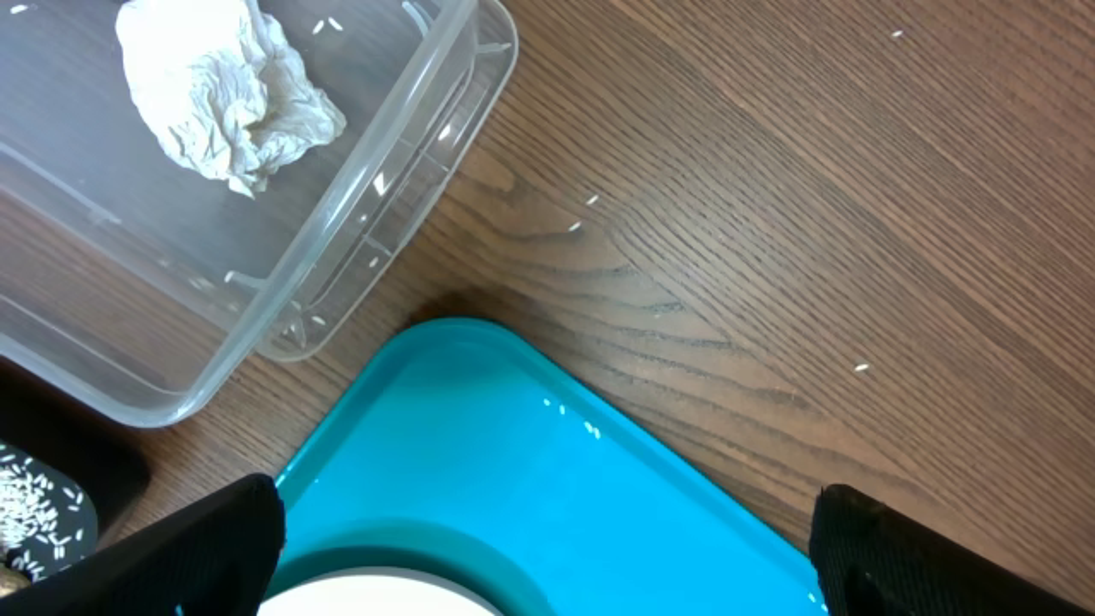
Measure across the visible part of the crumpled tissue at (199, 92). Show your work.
Physical size: about 6.5 cm
Endpoints: (149, 128), (284, 34)
Apparent size = sqrt((284 - 149)^2 + (128 - 34)^2) = 165 px
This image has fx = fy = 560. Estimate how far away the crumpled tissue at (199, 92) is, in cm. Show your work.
Depth = focal length * physical size / apparent size = 560 * 6.5 / 165 = 22.1 cm
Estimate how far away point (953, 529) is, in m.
0.301
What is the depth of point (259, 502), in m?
0.088
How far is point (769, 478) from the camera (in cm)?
29.1
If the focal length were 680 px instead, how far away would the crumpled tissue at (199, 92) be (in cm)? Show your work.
Depth = focal length * physical size / apparent size = 680 * 6.5 / 165 = 26.8 cm
